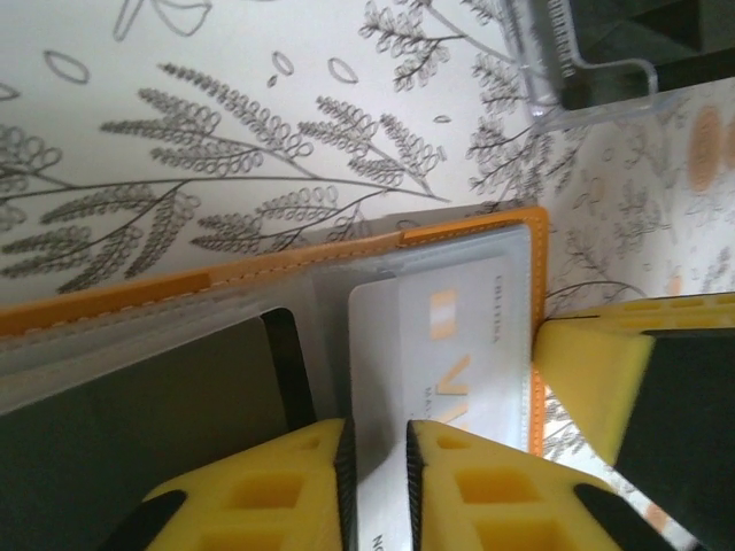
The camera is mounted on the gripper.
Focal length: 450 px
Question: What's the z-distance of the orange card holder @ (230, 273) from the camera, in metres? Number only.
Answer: 0.083

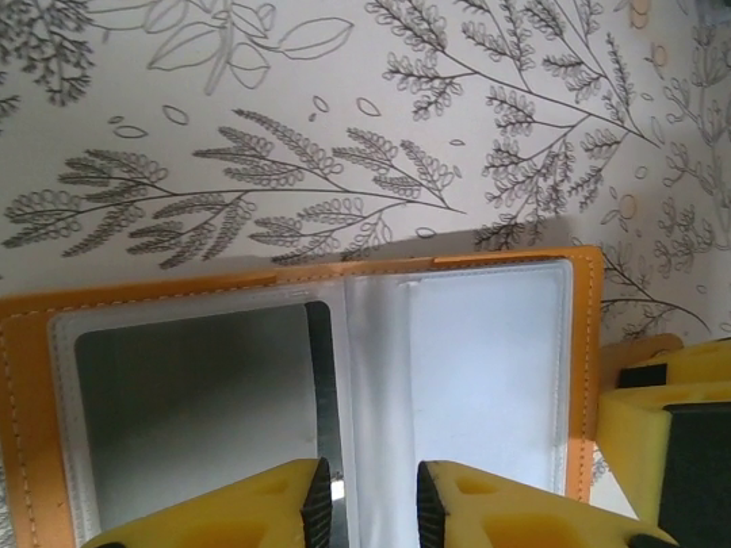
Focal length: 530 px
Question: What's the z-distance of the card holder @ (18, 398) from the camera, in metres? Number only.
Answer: 0.103

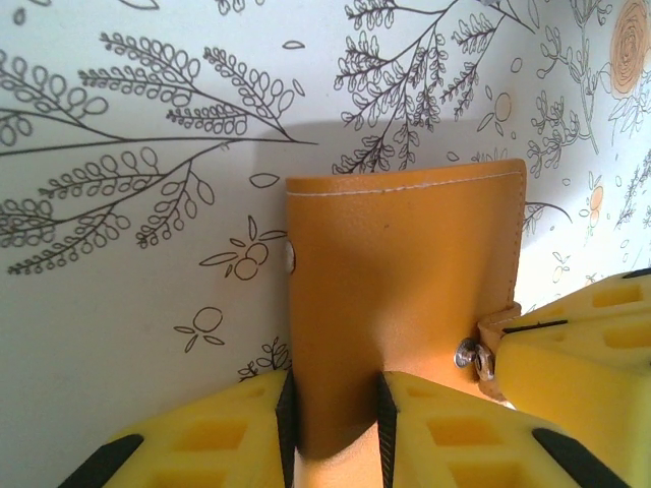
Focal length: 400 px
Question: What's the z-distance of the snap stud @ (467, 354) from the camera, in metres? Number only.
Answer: 0.108

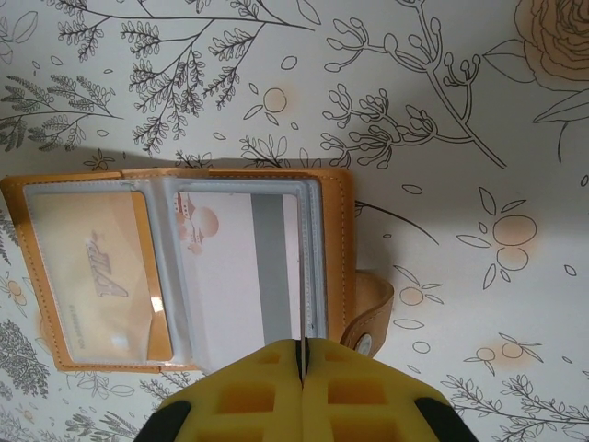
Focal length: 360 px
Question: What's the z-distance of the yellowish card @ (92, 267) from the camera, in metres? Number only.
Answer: 0.166

